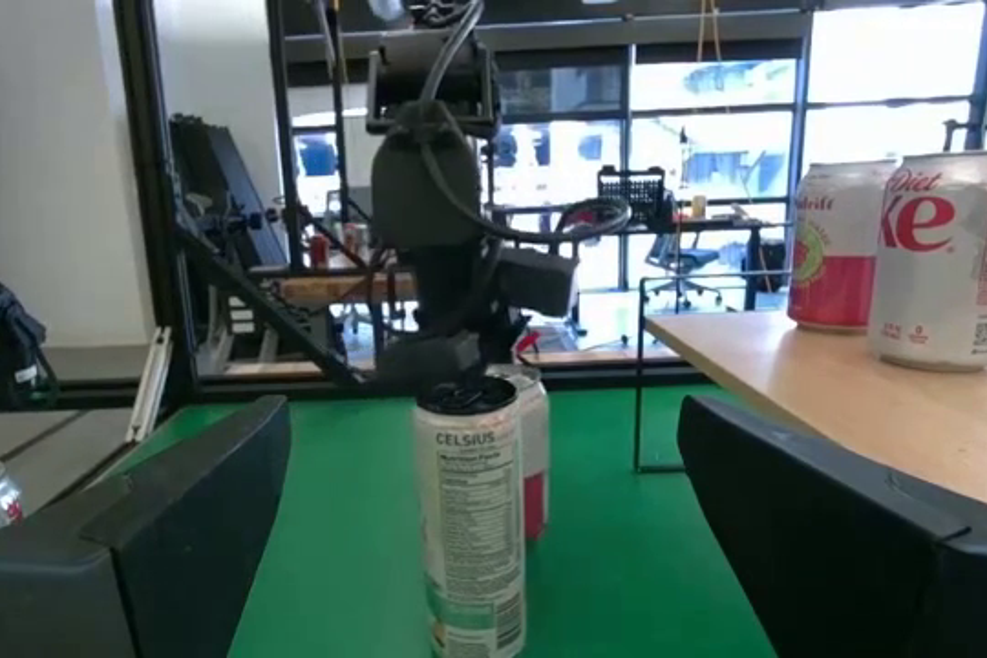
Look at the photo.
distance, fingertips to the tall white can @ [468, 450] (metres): 0.166
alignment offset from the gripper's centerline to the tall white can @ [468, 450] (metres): 0.001 to the right, then 0.092 down
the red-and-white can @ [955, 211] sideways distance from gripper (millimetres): 269 to the right
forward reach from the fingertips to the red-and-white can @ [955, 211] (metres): 0.229
